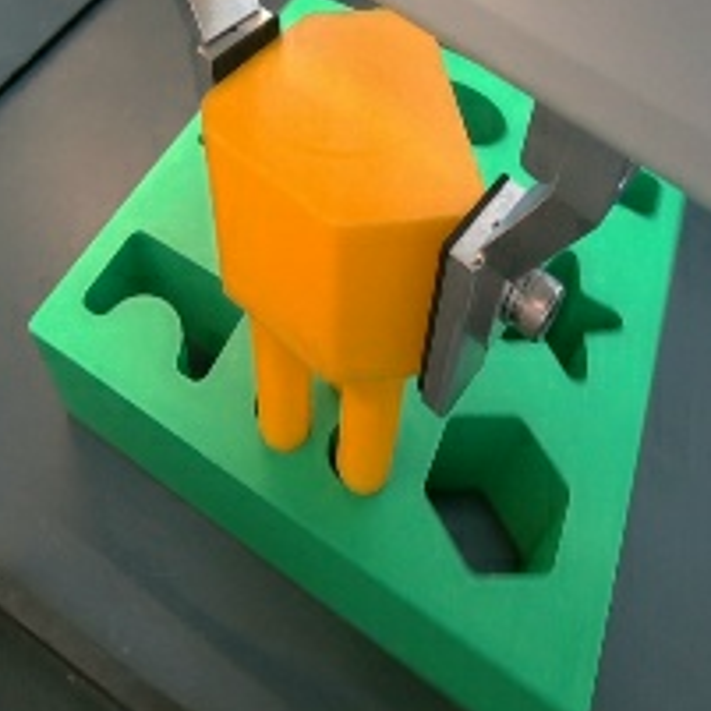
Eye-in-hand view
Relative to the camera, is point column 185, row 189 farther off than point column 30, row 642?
Yes.
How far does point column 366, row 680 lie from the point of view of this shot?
22cm.
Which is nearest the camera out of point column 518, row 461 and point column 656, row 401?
Point column 518, row 461.
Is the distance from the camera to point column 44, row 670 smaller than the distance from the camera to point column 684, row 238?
Yes.
